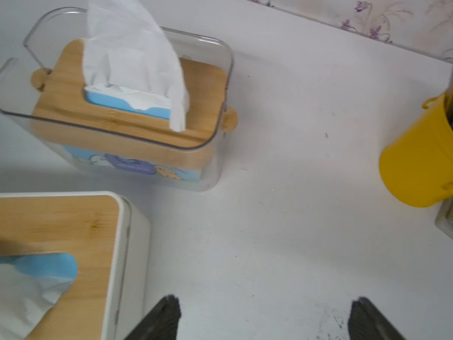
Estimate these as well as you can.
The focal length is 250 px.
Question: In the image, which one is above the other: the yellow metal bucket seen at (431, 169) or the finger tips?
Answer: The yellow metal bucket seen at (431, 169).

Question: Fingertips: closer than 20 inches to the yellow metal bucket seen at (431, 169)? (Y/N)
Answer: Y.

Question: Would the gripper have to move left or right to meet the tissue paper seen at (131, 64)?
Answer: left

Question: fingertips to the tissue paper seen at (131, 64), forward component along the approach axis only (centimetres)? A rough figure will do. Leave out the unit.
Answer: 20

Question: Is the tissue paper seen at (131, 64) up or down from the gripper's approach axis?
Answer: up

